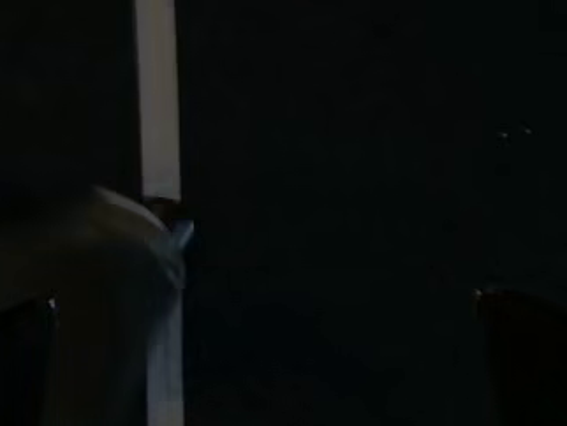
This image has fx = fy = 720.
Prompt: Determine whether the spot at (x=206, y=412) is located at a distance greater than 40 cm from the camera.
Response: Yep.

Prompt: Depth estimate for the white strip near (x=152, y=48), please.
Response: ~57.1 cm.

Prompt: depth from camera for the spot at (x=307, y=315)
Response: ~62.5 cm.

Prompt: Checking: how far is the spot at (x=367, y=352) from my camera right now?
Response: ~63.8 cm.

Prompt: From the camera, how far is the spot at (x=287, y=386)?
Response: ~63.7 cm.

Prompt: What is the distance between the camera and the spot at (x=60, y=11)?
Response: ~56.2 cm.

